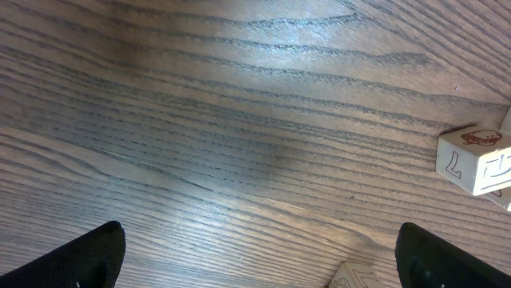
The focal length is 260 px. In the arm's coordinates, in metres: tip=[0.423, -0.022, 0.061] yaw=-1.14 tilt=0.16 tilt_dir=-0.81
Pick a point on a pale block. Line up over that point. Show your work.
Pale block: at (474, 148)
Spot straight below the gripper: (238, 156)
Gap right in the picture ≈ 0.138 m
Gap up in the picture ≈ 0.008 m
Picture right, in the arm's axes = (cos(yaw), sin(yaw)) = (cos(-1.14), sin(-1.14)) = (0.418, -0.909)
Picture up, in the arm's axes = (-sin(yaw), cos(yaw)) = (0.909, 0.418)
Move = gap right × picture right + gap up × picture up = 0.138 × (0.418, -0.909) + 0.008 × (0.909, 0.418) = (0.065, -0.122) m
New position = tip + move = (0.423, -0.022) + (0.065, -0.122) = (0.488, -0.144) m
Distance to move = √(0.065² + (-0.122)²) = 0.138 m
Lined up before the move (within 0.02 m)? 0.138 ≥ 0.02, so no
